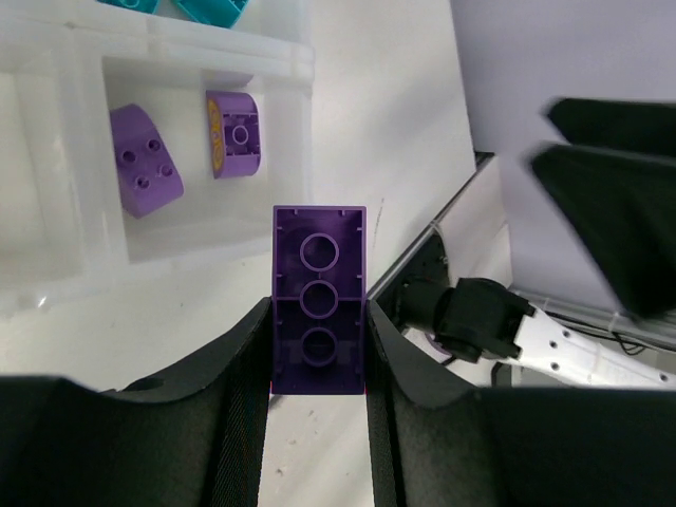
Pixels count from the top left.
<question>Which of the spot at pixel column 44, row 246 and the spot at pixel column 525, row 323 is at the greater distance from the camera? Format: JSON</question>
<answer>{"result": "spot at pixel column 525, row 323"}</answer>
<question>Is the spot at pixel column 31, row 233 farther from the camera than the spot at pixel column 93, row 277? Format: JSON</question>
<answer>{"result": true}</answer>
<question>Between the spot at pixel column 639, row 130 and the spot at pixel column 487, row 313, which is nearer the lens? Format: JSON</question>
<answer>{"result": "spot at pixel column 639, row 130"}</answer>
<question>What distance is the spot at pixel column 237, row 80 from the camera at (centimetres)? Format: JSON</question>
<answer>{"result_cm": 26.9}</answer>
